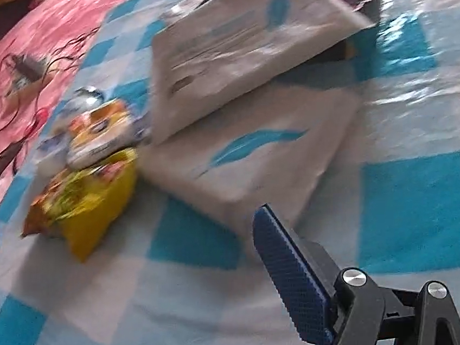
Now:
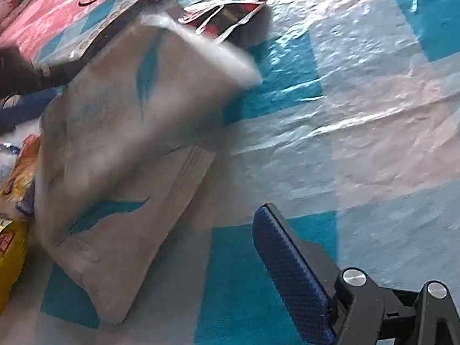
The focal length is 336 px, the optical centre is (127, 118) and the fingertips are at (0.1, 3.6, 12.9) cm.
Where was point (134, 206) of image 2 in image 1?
[293, 136]
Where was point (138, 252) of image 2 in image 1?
[297, 182]
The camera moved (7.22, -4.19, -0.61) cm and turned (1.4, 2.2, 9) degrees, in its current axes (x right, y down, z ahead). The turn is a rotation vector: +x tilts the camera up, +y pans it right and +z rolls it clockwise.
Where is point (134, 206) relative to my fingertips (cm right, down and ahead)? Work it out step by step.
Match in image 1: (293, 136)
Lens distortion: too large to triangulate
Estimated depth ≈ 15.5 cm
Right of the camera = (x − centre x) × depth ÷ focal length = (134 − 127) × 15.5 ÷ 336 = 0.3 cm
Down from the camera = (y − centre y) × depth ÷ focal length = (206 − 118) × 15.5 ÷ 336 = 4.1 cm
Offset = (right, down, depth) − fingertips = (0.3, 4.1, 15.5) − (0.1, 3.6, 12.9) = (0.2, 0.5, 2.6) cm
Between the fingers? no
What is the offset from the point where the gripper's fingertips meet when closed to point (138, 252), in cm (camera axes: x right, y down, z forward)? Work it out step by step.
Match in image 1: (297, 182)
Lens distortion: too large to triangulate
Estimated depth ≈ 14.6 cm
Right of the camera ≈ 0.5 cm
Down from the camera ≈ 6.2 cm
Offset = (right, down, depth) − fingertips = (0.5, 6.2, 14.6) − (0.1, 3.6, 12.9) = (0.4, 2.6, 1.7) cm
Between the fingers? no
